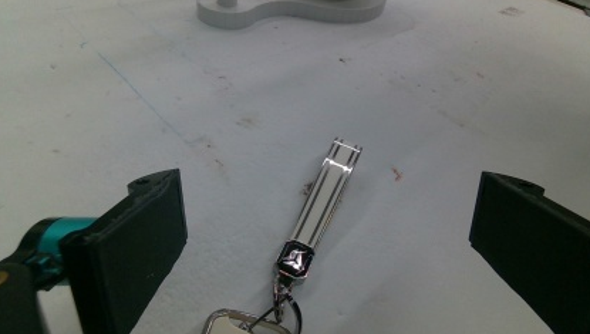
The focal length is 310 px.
| the spot at 329,85 z-depth (millimetres) | 262 |
| range to the spot at 256,121 (millimetres) | 220 |
| the spot at 496,24 distance to camera (millimetres) | 427 |
| farther-by the spot at 36,83 vs the spot at 316,235 (millimetres) | 54 |
